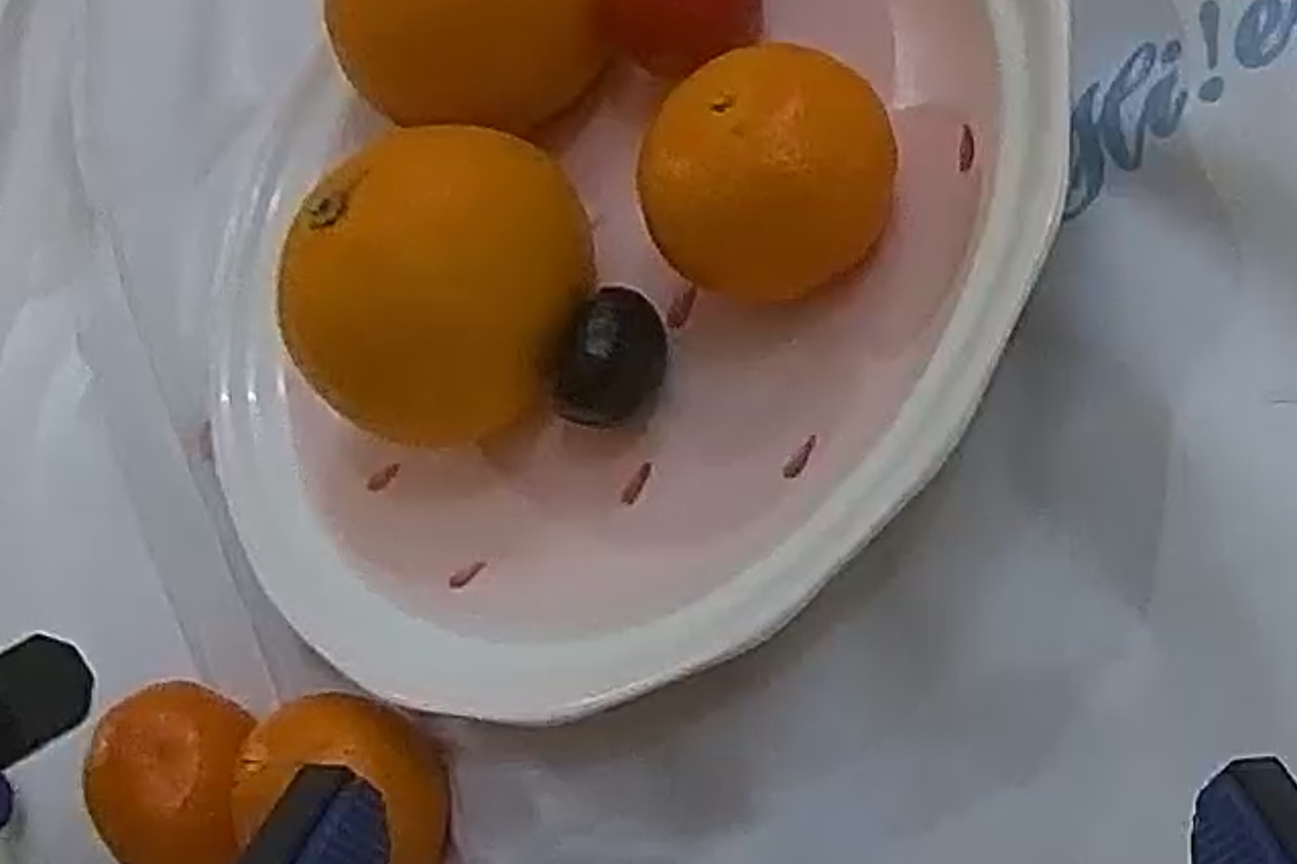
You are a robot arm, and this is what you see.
Query: Viewing this photo on a small screen that starts at the top and scrolls down, which of the smaller mandarin seen at (769, 169) or the dark grape seen at (610, 360) comes into view first?
Result: the smaller mandarin
Query: If the image is read out row by row starting from the top, is the dark grape seen at (610, 360) reached before the smaller mandarin seen at (769, 169)?
Result: no
